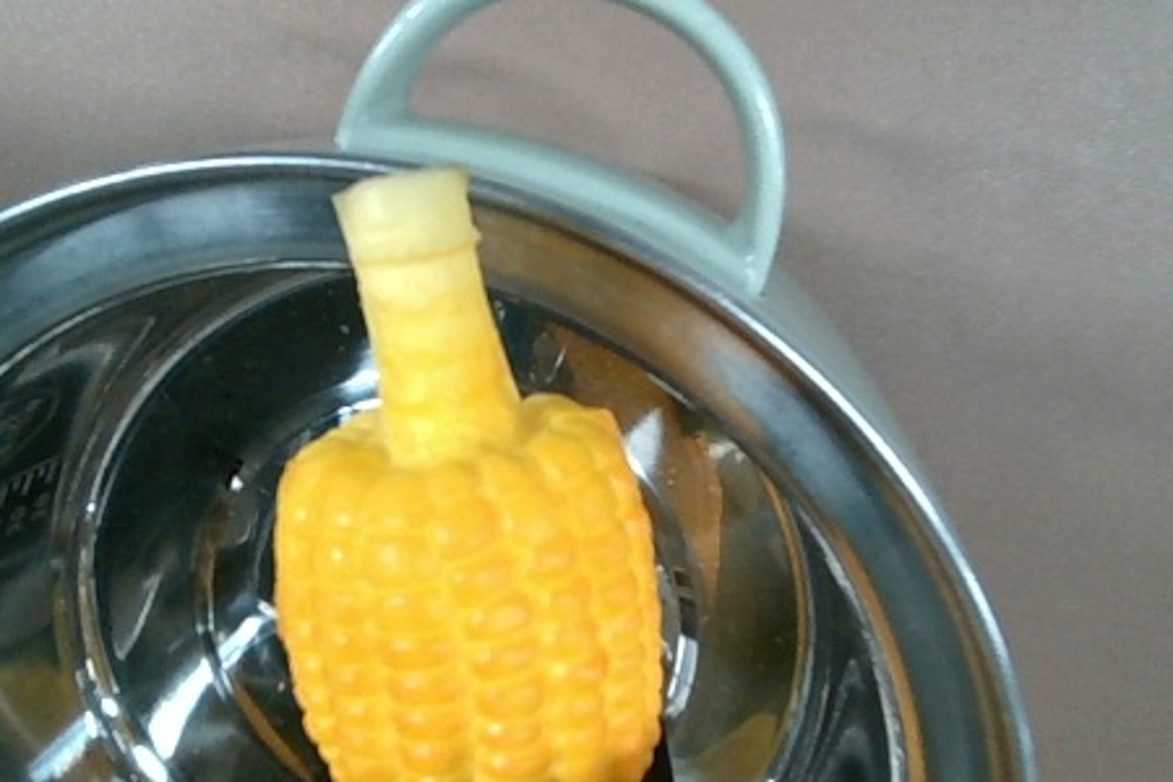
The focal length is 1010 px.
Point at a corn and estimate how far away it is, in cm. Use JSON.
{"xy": [462, 535], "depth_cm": 11.2}
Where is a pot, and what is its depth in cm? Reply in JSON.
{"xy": [11, 663], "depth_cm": 21.3}
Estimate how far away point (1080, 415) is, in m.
0.277
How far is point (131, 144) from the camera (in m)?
0.289
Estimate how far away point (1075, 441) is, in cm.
27.9
